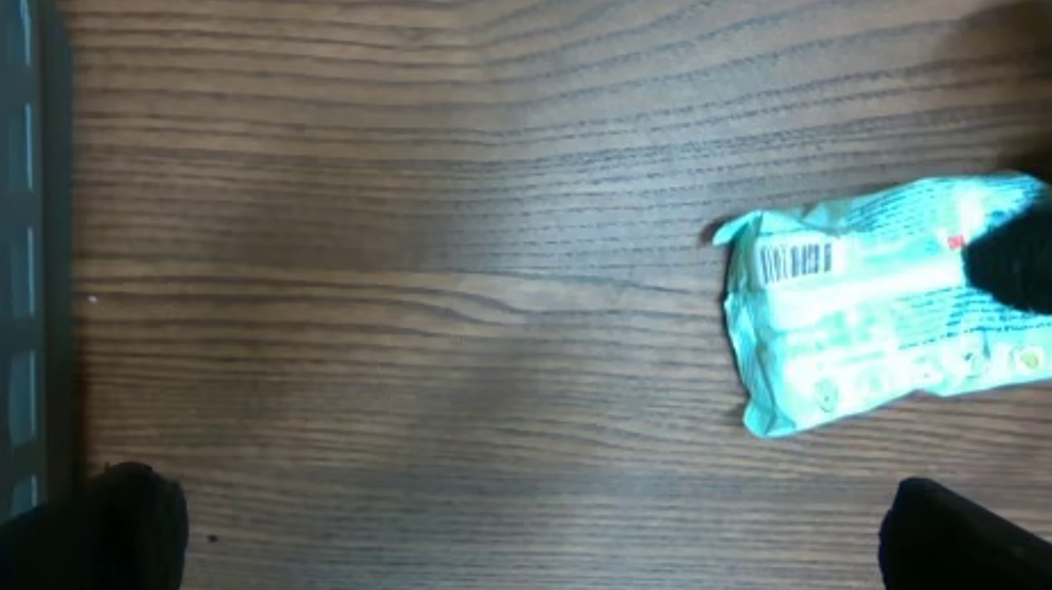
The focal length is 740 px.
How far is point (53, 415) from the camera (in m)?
0.24
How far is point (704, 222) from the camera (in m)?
0.27
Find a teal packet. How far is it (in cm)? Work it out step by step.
Position in the image: (859, 317)
Edges: (882, 192), (925, 390)
Apparent span = √((925 - 882)² + (390 - 192)²) = 203 px
Physical span ≈ 7.0 cm
Depth = focal length × physical span / apparent span = 740 × 7.0 / 203 = 25.5 cm
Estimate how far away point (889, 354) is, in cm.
25.0
